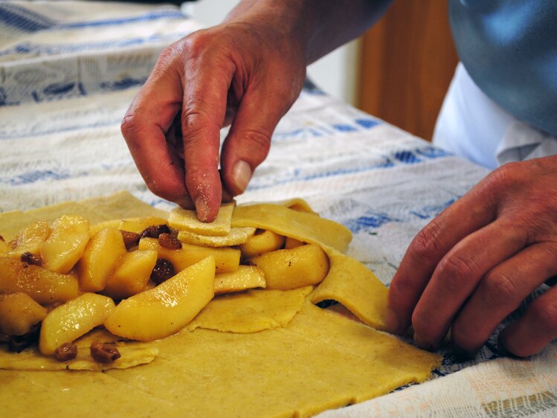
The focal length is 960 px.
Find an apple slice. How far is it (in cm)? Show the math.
Position in the image: (165, 305)
Endpoints: (114, 334), (214, 276)
Apparent size = √((214 − 114)² + (334 − 276)²) = 116 px
Actual size ≈ 5.8 cm
Distance = focal length × actual size ÷ apparent size = 960 × 5.8 ÷ 116 = 48.0 cm
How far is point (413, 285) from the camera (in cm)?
48.7
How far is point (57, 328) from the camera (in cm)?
46.4
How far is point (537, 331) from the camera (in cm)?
46.1
